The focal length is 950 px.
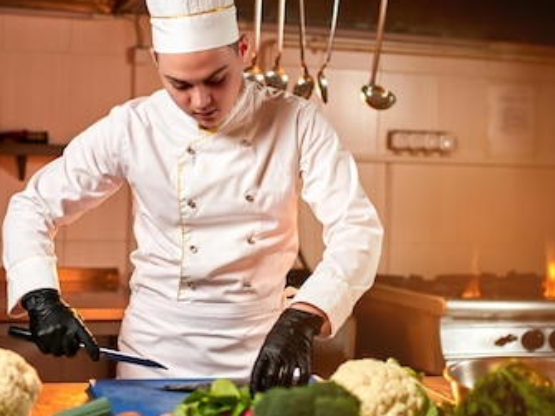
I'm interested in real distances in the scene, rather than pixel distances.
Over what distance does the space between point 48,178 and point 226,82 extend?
561 mm

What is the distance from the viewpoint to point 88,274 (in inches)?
156

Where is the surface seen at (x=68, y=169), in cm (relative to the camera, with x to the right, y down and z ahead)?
(-53, -10, 239)

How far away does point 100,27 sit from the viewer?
13.0 feet

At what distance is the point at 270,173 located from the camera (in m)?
2.41

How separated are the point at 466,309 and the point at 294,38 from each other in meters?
1.41

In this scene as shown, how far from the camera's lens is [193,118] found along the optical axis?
229 cm

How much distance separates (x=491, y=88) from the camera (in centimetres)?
458

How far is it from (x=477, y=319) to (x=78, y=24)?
6.51ft

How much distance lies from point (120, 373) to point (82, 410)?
1053 millimetres

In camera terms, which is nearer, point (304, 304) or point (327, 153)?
point (304, 304)

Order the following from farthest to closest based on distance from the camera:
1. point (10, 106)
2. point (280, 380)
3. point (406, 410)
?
point (10, 106) → point (280, 380) → point (406, 410)

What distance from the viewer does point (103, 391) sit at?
5.88 feet

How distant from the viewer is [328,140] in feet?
7.89

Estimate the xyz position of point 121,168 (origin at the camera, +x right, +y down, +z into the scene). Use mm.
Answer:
(-405, -103, 2462)

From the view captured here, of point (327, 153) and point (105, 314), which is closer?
point (327, 153)

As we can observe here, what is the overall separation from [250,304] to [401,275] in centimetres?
204

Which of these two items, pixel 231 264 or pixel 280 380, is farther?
pixel 231 264

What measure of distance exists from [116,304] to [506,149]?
212 centimetres

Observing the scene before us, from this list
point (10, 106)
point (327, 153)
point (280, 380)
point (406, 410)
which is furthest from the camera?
point (10, 106)

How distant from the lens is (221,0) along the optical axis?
219 centimetres

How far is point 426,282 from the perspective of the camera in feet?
13.1

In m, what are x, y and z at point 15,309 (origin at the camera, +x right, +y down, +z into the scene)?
(-0.60, 0.23, 2.15)
